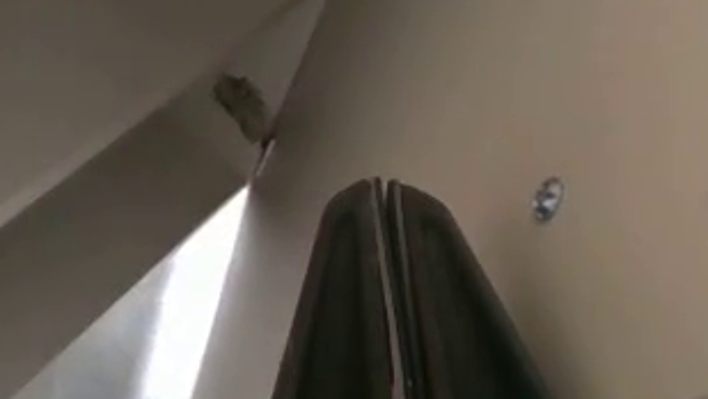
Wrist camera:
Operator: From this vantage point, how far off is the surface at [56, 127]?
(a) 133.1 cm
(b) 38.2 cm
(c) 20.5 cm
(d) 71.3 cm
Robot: (b) 38.2 cm
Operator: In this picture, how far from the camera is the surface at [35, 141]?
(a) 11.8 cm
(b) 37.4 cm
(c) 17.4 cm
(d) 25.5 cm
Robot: (b) 37.4 cm
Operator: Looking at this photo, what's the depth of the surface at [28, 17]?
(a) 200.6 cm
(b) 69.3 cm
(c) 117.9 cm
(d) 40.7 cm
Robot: (d) 40.7 cm
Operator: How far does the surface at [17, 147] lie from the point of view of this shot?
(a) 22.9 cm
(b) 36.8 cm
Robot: (b) 36.8 cm
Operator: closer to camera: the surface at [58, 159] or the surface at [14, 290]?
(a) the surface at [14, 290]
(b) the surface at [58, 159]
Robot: (b) the surface at [58, 159]
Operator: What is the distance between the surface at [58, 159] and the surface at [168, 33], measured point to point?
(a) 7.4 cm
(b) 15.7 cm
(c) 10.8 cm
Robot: (c) 10.8 cm
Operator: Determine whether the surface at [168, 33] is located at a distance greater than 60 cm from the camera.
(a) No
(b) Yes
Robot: (a) No
